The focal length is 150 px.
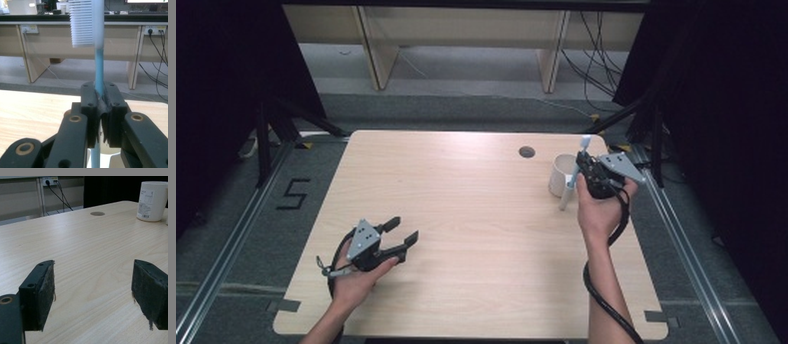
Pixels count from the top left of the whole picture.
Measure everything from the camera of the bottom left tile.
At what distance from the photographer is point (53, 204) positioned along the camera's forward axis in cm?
155.9

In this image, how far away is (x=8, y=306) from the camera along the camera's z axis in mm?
63

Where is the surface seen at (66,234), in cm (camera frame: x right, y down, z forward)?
(-4.1, -5.8, 34.7)

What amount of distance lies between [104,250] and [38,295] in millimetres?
225

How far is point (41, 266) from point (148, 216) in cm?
40.2

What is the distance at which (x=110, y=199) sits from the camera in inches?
53.22

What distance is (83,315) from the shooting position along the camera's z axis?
16.6cm

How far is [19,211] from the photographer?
4.444 ft

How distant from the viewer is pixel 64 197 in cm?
156.8

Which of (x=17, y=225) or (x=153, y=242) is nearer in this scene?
(x=153, y=242)

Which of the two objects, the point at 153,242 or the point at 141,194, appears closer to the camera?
the point at 153,242

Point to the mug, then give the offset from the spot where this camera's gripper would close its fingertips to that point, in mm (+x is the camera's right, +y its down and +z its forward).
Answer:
(151, 200), offset (166, -162, 278)

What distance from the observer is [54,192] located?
1500mm

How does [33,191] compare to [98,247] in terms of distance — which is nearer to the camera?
[98,247]

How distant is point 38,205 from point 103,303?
1.49 meters

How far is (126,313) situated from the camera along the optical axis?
16.8 cm

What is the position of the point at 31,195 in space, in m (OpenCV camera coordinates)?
(-0.478, -0.593, 1.380)

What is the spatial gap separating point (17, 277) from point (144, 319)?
173 millimetres
